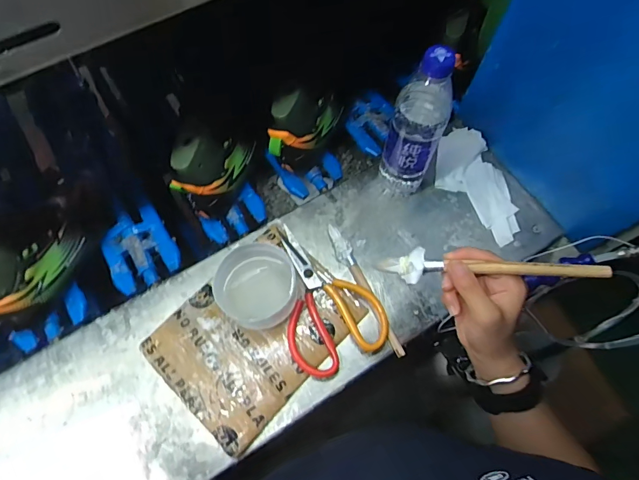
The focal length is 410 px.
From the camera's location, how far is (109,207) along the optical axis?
24.75 inches

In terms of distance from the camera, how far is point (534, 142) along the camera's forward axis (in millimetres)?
611

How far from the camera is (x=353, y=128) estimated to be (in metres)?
0.712

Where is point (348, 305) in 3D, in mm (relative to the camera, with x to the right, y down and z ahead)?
(38, 85, 531)

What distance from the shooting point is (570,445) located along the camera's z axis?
1.267 feet

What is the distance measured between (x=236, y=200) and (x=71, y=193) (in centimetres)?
23.1

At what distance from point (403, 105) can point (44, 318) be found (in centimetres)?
53.9

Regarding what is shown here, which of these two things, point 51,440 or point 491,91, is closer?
point 51,440

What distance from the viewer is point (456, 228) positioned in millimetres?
612

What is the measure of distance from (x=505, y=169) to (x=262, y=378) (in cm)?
50.2

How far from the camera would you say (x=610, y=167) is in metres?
0.461

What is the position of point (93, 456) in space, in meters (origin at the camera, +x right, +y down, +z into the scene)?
(-0.256, 0.245, 0.462)

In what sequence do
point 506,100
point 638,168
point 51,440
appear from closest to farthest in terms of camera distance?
point 638,168, point 51,440, point 506,100

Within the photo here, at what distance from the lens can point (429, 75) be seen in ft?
1.375

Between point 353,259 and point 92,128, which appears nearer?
point 353,259

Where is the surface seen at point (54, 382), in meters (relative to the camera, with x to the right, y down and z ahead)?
(-0.320, 0.171, 0.492)

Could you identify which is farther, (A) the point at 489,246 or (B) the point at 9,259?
(A) the point at 489,246

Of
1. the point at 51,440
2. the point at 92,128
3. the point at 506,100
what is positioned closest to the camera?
the point at 51,440

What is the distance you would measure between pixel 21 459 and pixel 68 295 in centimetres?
20.5

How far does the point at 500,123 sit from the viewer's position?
63.8cm

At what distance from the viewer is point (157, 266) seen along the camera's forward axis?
0.594 meters

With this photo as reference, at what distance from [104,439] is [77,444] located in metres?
0.029

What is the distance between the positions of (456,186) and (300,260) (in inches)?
10.83
